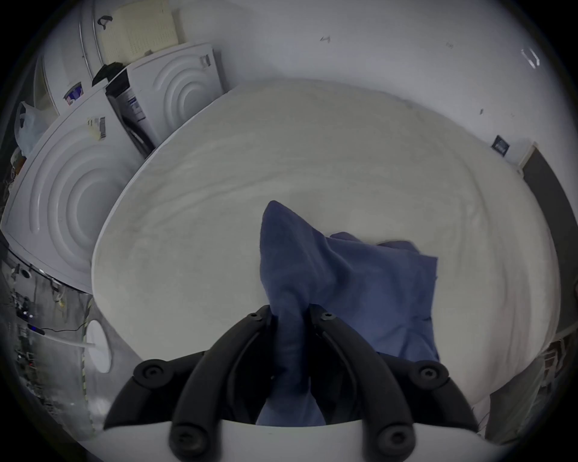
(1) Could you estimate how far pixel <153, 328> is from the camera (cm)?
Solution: 17.8 cm
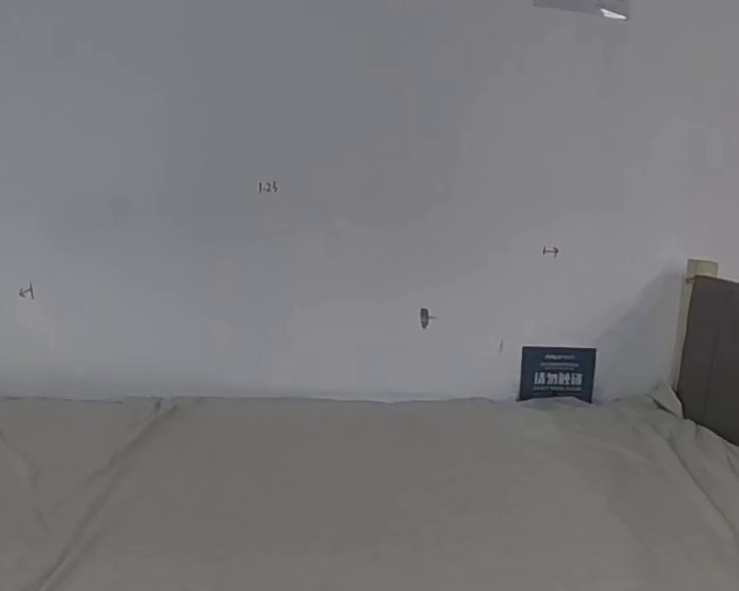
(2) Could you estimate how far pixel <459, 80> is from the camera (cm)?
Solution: 111.9 cm
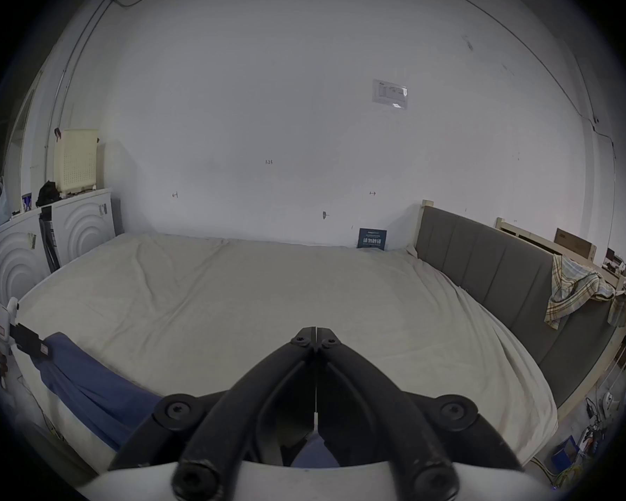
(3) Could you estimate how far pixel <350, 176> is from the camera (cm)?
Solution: 107.3 cm
